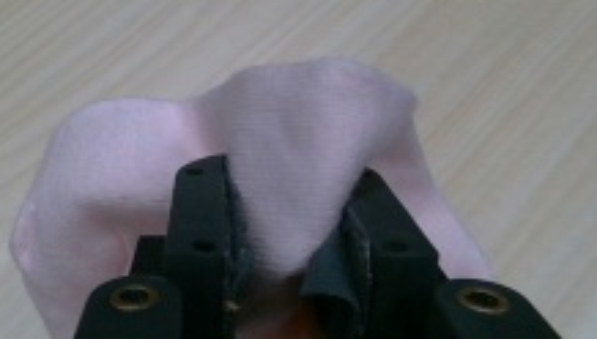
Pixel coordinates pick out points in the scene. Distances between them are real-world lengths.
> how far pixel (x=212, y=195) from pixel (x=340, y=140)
~2.3 cm
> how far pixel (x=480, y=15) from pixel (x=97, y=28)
~16.7 cm
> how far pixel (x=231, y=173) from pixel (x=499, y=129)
~16.8 cm
